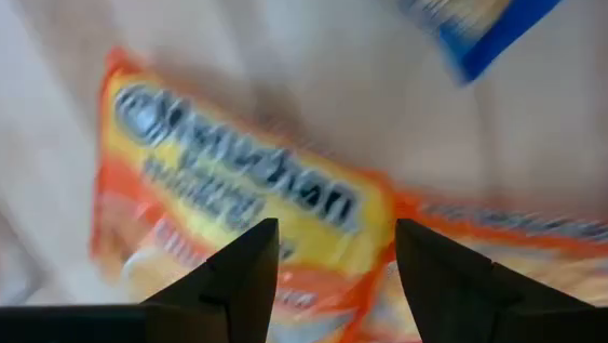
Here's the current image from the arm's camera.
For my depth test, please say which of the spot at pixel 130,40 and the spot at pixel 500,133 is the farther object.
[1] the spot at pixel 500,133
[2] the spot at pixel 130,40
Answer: 2
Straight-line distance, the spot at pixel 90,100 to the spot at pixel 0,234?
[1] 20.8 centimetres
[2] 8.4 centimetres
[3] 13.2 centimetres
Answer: 3
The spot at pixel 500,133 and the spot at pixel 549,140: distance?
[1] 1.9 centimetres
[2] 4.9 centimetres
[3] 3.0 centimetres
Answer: 1
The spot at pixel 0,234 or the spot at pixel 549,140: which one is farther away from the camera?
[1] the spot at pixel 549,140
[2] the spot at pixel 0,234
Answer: 2
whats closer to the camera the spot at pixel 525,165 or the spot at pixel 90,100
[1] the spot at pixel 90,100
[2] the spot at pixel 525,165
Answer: 2
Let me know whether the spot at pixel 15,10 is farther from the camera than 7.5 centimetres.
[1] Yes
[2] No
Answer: 1
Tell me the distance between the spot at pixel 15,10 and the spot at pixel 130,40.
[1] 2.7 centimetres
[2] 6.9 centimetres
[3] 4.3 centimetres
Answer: 2
